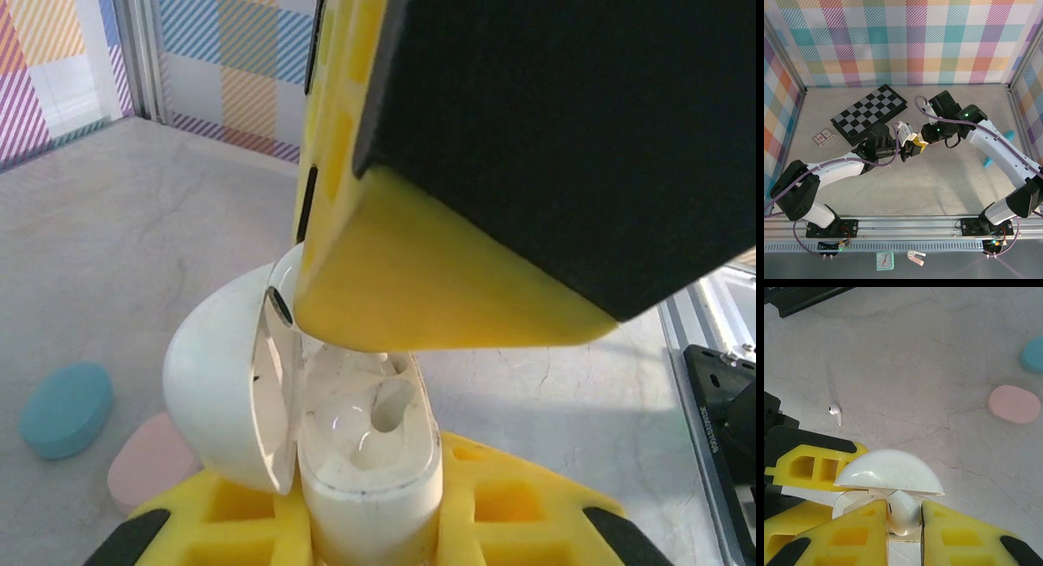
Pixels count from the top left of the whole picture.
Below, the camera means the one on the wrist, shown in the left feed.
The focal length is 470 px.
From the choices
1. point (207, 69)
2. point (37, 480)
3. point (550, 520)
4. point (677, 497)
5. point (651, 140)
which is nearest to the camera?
point (651, 140)

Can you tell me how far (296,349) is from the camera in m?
0.08

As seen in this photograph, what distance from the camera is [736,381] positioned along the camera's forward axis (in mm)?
407

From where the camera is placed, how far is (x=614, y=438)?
1.143ft

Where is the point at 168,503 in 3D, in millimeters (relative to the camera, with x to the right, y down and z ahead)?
(-28, 30, 62)

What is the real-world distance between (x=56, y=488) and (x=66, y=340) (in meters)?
0.12

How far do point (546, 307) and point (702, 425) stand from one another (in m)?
0.43

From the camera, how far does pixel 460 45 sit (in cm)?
3.1

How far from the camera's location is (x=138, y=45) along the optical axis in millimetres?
644

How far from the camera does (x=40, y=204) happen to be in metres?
0.47

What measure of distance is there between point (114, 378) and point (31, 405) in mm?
55

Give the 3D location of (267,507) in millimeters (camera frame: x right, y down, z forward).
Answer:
(-15, 32, 66)

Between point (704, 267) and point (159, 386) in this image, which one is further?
point (159, 386)

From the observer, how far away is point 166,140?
2.019 ft

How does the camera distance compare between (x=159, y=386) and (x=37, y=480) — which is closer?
(x=37, y=480)

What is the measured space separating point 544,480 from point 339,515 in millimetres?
30

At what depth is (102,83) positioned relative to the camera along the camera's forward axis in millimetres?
635
